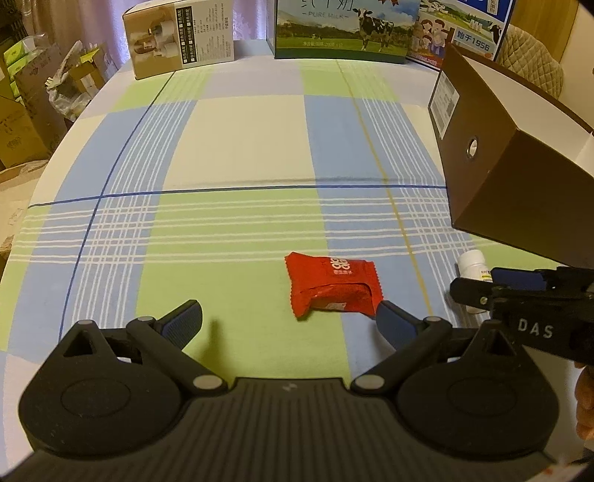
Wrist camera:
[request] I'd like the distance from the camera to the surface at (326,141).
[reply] It's roughly 288 mm from the lens.
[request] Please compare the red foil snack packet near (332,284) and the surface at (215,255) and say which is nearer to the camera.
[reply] The nearer one is the red foil snack packet near (332,284).
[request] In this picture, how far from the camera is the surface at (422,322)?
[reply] Roughly 98 mm from the viewpoint.
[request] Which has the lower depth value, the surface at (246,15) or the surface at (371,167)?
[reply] It looks like the surface at (371,167) is nearer.
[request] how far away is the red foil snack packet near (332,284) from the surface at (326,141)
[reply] Roughly 177 mm.
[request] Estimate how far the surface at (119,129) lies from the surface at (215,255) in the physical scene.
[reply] Roughly 245 mm in a straight line.
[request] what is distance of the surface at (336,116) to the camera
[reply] Roughly 320 mm.
